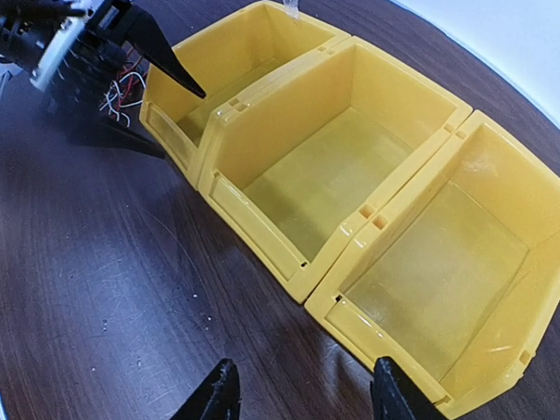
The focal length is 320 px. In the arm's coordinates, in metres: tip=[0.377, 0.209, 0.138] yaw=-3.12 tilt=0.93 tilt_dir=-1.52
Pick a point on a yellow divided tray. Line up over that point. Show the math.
Yellow divided tray: at (429, 241)
Going straight down, the gripper lands at: (313, 371)
Error right in the picture ≈ 0.095 m
Error up in the picture ≈ 0.092 m
Picture right, in the arm's axes = (cos(yaw), sin(yaw)) = (cos(-3.12), sin(-3.12)) = (-1.000, -0.022)
Picture up, in the arm's axes = (-sin(yaw), cos(yaw)) = (0.022, -1.000)
Move = error right * picture right + error up * picture up = 0.095 * (-1.000, -0.022) + 0.092 * (0.022, -1.000) = (-0.093, -0.094) m
Target = tip + move = (0.377, 0.209) + (-0.093, -0.094) = (0.284, 0.115) m
Length of the move = sqrt((-0.093)^2 + (-0.094)^2) = 0.132 m
Lined up already (within 0.02 m)? 0.132 >= 0.02, so no
